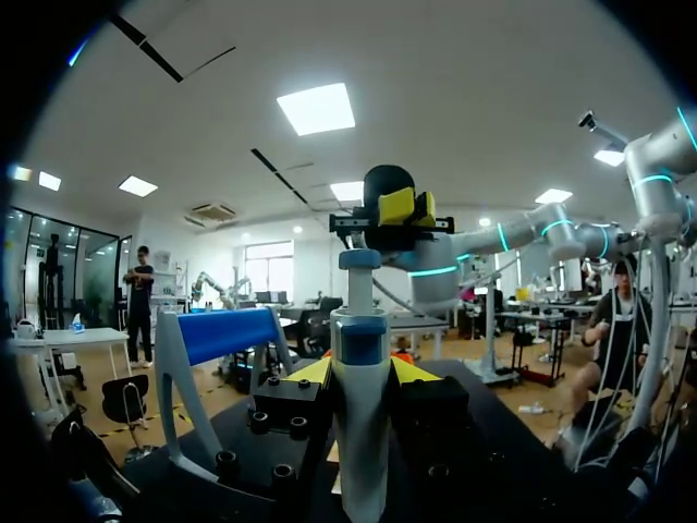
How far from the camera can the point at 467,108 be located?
1.583 meters

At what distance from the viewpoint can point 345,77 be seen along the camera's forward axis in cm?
133.0

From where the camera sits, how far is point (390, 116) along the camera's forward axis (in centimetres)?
182.3

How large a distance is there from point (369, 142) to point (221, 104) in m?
1.606

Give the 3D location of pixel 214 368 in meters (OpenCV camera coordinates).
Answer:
(-2.027, 1.329, 2.546)

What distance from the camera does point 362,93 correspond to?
4.978 feet

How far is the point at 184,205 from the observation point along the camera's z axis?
3097 millimetres

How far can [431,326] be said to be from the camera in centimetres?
201.5

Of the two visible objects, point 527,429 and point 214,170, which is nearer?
point 527,429

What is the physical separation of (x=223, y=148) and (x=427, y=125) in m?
2.202

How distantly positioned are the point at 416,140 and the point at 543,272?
18.048 ft

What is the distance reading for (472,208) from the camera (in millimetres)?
4043

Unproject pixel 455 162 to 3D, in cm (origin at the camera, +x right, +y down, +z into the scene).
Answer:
(124.8, -144.0, 259.8)

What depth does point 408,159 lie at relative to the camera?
103.10 inches

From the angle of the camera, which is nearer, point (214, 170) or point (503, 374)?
point (503, 374)

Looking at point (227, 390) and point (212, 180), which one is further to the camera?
point (212, 180)

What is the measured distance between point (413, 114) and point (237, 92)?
1599 mm

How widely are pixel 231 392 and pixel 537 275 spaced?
7.066 metres

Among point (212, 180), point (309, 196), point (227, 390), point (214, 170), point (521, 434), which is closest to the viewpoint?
point (521, 434)

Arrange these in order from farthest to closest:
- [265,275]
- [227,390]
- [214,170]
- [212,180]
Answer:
[265,275] → [212,180] → [214,170] → [227,390]

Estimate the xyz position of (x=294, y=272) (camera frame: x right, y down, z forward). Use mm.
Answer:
(-1718, -2, 5913)

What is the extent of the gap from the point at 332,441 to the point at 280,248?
619.7cm

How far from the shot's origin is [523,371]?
79.37 inches
